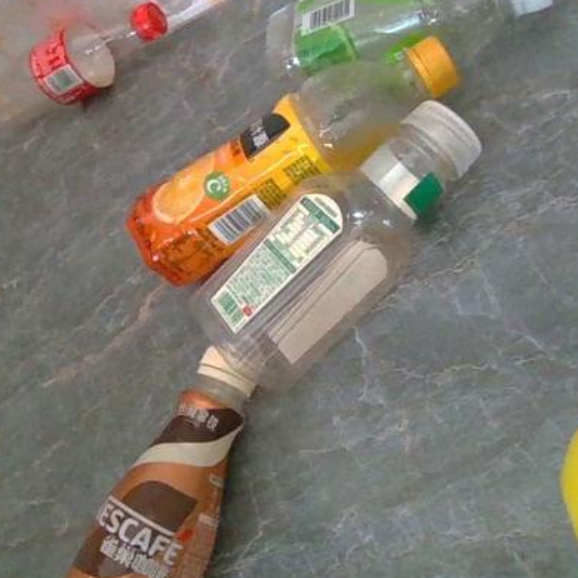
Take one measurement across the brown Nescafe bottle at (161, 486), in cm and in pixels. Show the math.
Physical size: about 4.9 cm
Opposite edges: (129, 470), (219, 515)
Apparent size = sqrt((219 - 129)^2 + (515 - 470)^2) = 101 px
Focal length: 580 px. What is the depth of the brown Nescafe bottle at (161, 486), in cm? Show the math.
Distance from the camera = focal length * physical size / apparent size = 580 * 4.9 / 101 = 28.1 cm
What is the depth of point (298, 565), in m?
0.268
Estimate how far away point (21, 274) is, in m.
0.490
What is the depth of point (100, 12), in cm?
52.8
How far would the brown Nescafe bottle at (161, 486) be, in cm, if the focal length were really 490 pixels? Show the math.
Distance from the camera = focal length * physical size / apparent size = 490 * 4.9 / 101 = 23.8 cm
